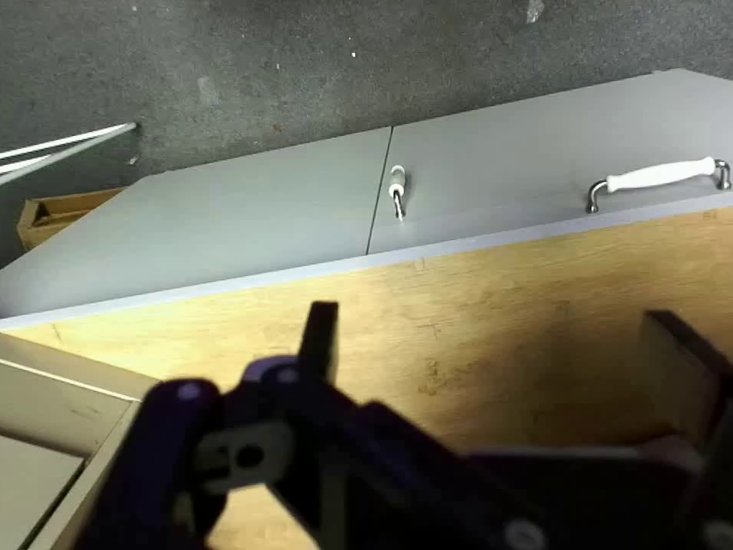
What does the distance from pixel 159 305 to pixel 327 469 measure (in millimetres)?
454

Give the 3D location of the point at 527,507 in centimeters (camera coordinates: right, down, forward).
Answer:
(2.2, 3.2, 7.6)

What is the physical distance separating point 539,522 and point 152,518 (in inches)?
2.17

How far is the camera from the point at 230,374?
1.749 ft

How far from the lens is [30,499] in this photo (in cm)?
40.0

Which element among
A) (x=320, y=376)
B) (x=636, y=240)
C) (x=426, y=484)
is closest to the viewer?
(x=426, y=484)

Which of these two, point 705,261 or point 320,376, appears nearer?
point 320,376

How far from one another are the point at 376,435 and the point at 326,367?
0.136 ft

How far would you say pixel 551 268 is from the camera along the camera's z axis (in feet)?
1.526

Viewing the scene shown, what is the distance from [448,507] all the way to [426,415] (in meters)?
0.472

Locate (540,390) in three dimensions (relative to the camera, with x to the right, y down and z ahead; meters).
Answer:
(0.160, 0.107, 0.514)

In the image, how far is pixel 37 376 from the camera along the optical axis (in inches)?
19.46

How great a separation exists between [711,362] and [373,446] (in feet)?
0.280

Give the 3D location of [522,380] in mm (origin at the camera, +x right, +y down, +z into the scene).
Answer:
(143, 97, 512)

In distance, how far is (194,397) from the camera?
11.2 centimetres

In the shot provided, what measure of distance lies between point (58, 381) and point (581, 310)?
45.9 cm

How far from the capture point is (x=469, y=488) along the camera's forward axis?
0.259 feet

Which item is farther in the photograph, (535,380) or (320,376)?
(535,380)

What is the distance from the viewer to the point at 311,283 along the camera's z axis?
1.599ft

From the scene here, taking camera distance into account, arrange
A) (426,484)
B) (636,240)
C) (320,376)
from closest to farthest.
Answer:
(426,484), (320,376), (636,240)

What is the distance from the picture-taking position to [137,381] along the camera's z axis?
1.720ft

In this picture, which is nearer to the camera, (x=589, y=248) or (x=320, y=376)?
(x=320, y=376)

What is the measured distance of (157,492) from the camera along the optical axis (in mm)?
87
